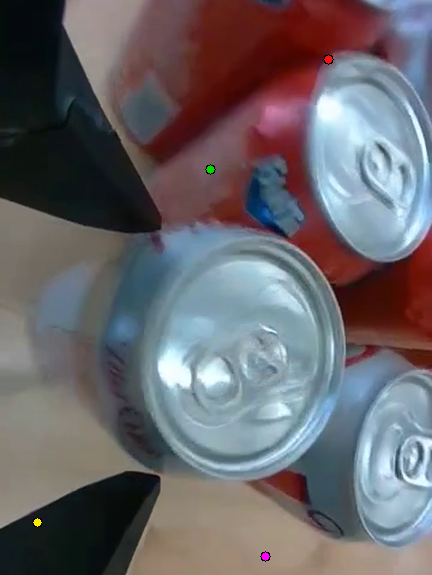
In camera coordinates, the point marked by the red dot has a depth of 113 millimetres.
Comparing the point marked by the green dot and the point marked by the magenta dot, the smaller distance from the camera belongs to the point marked by the green dot.
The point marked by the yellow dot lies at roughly 81 millimetres from the camera.
